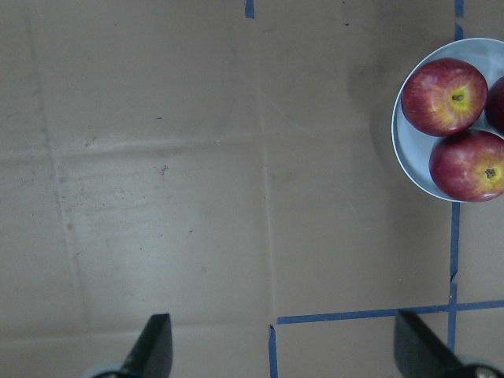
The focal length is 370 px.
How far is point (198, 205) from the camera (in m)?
0.45
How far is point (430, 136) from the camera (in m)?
0.42
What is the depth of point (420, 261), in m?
0.46
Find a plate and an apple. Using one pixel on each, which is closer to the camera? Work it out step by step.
Plate: at (483, 53), depth ≈ 40.5 cm
Apple: at (443, 96), depth ≈ 35.5 cm
Depths: 35.5 < 40.5
Closer: apple
